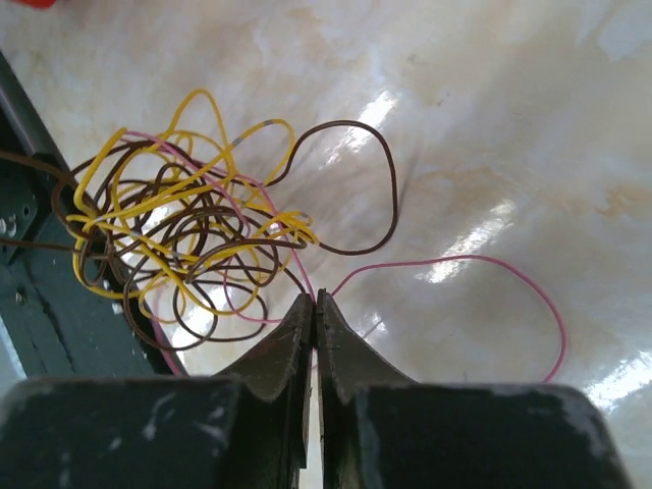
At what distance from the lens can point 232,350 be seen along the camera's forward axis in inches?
8.28

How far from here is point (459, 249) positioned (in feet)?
0.511

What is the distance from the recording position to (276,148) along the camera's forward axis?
0.196 metres

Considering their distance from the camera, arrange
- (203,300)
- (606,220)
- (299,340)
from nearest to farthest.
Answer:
(299,340)
(606,220)
(203,300)

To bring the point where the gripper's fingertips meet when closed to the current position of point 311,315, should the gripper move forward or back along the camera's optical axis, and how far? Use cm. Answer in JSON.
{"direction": "back", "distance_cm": 2.9}

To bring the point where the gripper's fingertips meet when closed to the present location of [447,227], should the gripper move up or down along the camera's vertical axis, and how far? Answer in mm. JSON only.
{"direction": "up", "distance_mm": 28}

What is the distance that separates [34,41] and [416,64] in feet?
0.986

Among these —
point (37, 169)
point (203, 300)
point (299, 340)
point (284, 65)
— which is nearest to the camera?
point (299, 340)

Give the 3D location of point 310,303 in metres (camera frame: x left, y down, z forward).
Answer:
(0.005, 0.018, 0.133)

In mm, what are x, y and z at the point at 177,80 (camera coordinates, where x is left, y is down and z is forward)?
(85, -96, 227)

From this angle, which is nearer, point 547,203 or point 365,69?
point 547,203

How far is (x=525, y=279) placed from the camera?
0.476 ft

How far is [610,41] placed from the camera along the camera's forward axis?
0.132m

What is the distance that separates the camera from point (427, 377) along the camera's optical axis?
162 mm

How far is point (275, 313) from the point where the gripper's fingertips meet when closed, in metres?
0.054

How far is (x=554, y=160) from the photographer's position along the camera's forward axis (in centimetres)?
14.0

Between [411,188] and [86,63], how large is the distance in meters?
0.245

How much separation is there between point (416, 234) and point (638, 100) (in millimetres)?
85

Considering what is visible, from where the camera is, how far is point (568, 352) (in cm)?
13.9

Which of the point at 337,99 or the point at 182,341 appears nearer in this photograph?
the point at 337,99

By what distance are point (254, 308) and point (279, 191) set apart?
60mm

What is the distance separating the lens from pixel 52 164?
0.286m

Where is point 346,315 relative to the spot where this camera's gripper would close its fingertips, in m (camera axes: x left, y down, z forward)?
(-0.013, 0.010, 0.030)

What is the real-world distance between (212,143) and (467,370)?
0.164 m

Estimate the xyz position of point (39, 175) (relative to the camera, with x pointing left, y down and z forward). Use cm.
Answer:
(21.3, -5.4, 29.3)

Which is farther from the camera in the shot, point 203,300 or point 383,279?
point 203,300

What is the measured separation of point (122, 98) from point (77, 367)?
0.590 ft
